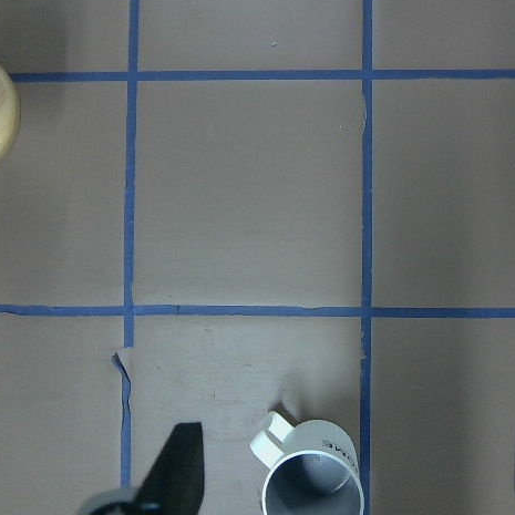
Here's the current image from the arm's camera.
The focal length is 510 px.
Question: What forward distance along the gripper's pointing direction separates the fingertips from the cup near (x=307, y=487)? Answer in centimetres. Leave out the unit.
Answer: 33.0

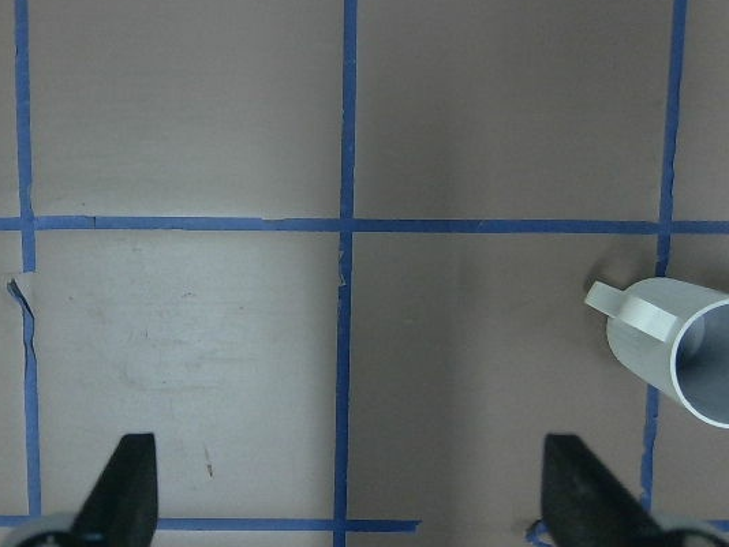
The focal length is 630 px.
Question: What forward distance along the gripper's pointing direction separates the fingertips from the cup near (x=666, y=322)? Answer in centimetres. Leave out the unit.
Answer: 23.7

